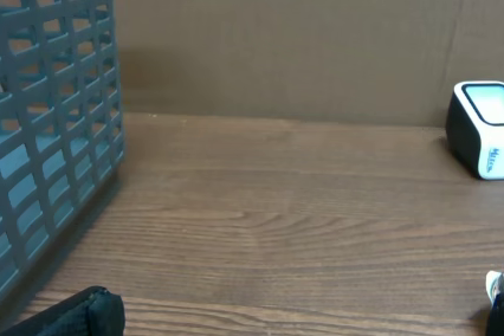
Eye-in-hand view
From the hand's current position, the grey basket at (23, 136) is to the left.
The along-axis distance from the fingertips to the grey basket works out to 0.162 m.
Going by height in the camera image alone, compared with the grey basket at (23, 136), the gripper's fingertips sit lower.
